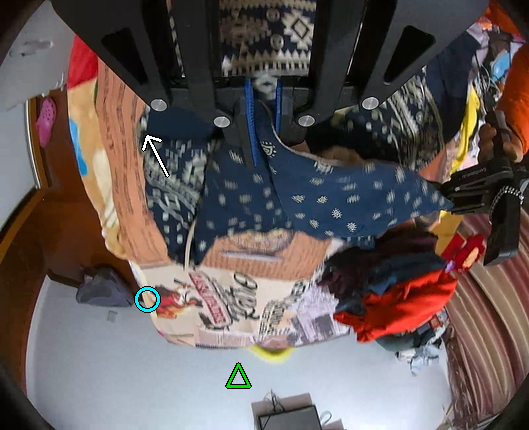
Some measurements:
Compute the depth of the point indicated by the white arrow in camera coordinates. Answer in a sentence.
Seen from the camera, the point indicated by the white arrow lies at a depth of 14.9 cm.
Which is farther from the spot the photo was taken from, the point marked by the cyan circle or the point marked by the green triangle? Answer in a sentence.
Comparing the point marked by the green triangle and the point marked by the cyan circle, the more distant object is the point marked by the green triangle.
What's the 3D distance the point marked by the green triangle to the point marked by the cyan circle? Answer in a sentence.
A straight line from the point marked by the green triangle to the point marked by the cyan circle would be 100.1 cm long.
